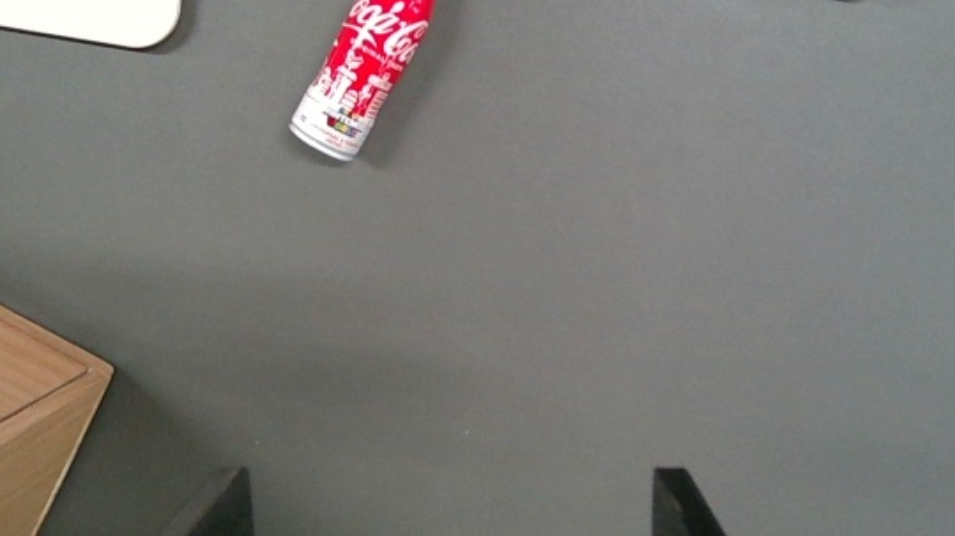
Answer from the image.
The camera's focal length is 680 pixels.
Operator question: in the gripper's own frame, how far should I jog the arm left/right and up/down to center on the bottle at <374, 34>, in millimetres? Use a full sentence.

In the tool frame, pointing the fingers straight at the bottle at <374, 34> calls for a shift of 68 mm to the left and 156 mm up.

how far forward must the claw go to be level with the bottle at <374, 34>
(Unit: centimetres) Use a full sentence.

In the pointing direction, the distance still to close between the jaws and the bottle at <374, 34> is 32.4 cm.

